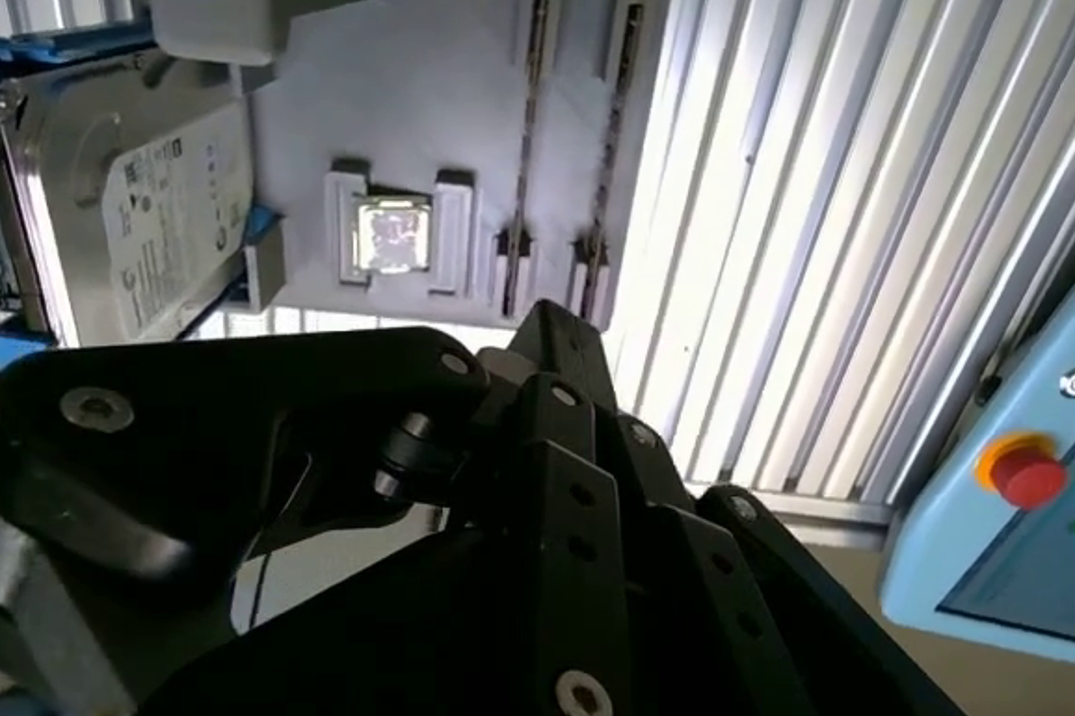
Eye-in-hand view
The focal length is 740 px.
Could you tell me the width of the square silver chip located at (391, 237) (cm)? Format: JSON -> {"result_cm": 3.5}
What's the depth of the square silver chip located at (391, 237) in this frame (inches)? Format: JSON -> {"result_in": 13.2}
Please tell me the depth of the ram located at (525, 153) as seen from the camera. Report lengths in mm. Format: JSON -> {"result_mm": 322}
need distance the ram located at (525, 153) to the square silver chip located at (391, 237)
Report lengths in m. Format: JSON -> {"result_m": 0.071}
